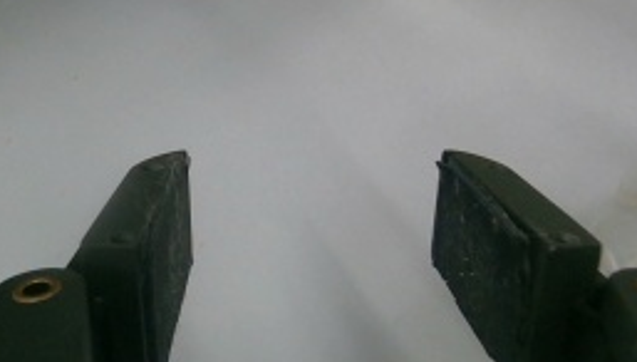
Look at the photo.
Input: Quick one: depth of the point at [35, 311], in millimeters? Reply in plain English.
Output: Measured from the camera, the point at [35, 311] is 62 millimeters away.
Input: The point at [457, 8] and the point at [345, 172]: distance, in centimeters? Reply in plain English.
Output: The straight-line distance between the point at [457, 8] and the point at [345, 172] is 8.7 centimeters.
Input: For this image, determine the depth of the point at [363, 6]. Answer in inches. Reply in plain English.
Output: In this image, the depth of the point at [363, 6] is roughly 9.1 inches.
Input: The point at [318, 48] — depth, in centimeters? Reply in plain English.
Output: From the viewpoint of this photo, the point at [318, 48] is 22.2 centimeters away.
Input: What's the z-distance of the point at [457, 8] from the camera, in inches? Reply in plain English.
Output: The camera sees the point at [457, 8] at a depth of 8.7 inches.
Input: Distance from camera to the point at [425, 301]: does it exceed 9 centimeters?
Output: Yes
